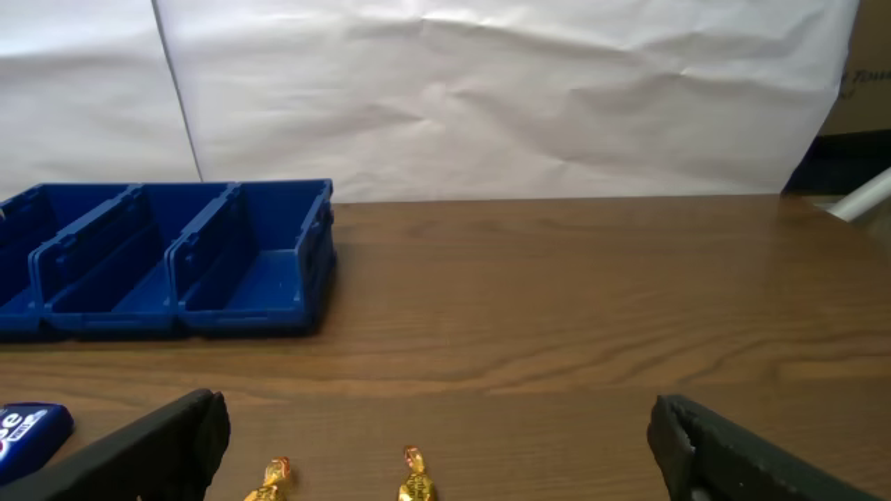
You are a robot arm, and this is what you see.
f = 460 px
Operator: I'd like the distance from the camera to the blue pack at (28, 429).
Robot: roughly 26.9 cm
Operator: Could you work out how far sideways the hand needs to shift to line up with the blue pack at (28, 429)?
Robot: 24.8 cm to the left
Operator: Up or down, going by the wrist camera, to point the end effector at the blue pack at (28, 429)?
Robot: down
